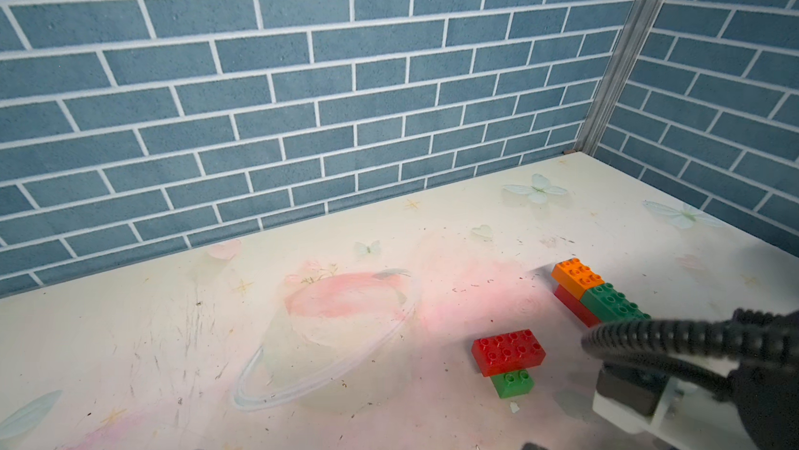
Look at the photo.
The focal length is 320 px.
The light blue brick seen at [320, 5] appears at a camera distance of 41.1 centimeters.
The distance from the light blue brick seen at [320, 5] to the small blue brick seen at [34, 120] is 36.6 centimeters.
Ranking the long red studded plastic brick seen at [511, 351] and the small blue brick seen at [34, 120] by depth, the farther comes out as the small blue brick.
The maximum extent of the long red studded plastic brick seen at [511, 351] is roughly 6.7 centimeters.
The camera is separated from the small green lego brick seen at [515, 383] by 32.7 centimeters.
